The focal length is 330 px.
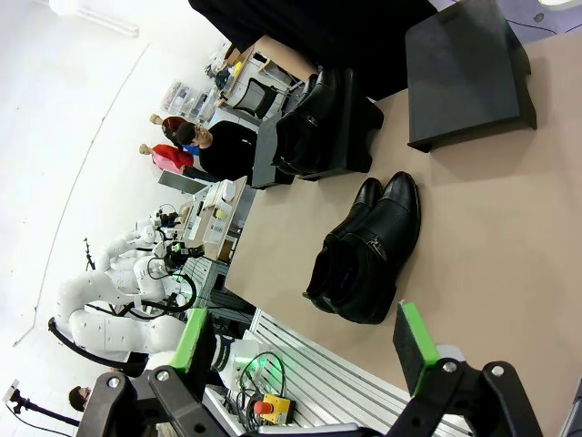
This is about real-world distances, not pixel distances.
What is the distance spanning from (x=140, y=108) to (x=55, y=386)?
14.739ft

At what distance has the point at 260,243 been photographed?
1.111 metres

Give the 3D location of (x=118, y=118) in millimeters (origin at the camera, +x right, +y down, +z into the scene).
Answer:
(-2896, -1776, 4794)

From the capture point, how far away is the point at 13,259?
11.966 feet

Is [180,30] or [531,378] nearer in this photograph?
[531,378]

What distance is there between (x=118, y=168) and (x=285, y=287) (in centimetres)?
496.8

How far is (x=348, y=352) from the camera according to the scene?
1.842 ft

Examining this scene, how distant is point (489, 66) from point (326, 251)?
418mm

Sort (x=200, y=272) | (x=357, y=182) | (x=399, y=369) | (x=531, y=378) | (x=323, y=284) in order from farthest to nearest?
(x=200, y=272) > (x=357, y=182) > (x=323, y=284) > (x=399, y=369) > (x=531, y=378)

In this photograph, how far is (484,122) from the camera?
0.397m

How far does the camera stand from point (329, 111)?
0.715m

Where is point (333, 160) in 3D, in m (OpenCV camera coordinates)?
(0.095, -0.147, 0.740)

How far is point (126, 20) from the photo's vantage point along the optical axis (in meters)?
4.606

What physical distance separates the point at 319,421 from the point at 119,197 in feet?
16.623

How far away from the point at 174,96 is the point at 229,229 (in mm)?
4371

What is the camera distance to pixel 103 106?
4616 millimetres

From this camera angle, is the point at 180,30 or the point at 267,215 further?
the point at 180,30

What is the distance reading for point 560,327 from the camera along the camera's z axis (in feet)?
0.892

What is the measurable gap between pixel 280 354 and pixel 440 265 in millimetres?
697

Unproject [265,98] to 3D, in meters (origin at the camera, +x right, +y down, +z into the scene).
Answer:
(-0.379, -1.789, 4.435)

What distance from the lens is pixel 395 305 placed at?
517mm

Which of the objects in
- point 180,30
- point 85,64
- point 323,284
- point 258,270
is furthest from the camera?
point 180,30

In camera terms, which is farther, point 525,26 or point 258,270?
point 525,26
